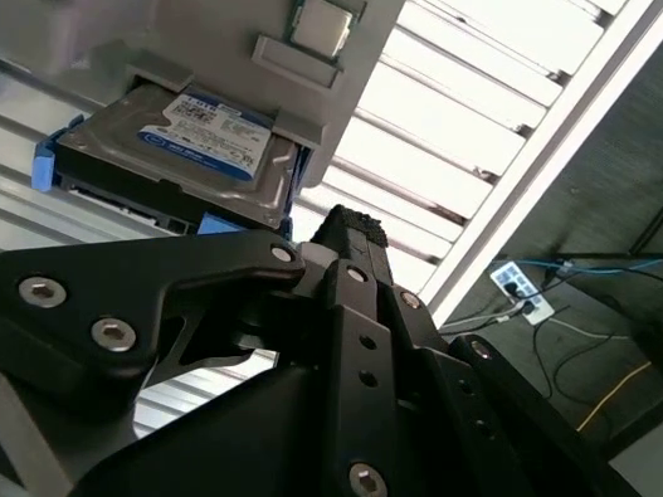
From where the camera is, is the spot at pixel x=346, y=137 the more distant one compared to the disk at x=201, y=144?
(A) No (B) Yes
B
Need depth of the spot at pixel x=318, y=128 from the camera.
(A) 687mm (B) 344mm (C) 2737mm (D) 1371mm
B
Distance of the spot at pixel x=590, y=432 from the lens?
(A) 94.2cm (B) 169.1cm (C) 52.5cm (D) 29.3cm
B
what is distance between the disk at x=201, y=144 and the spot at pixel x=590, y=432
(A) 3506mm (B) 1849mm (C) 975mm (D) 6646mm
B
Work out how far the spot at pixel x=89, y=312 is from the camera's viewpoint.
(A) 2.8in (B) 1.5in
A
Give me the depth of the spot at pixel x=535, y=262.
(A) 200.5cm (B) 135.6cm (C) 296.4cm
B
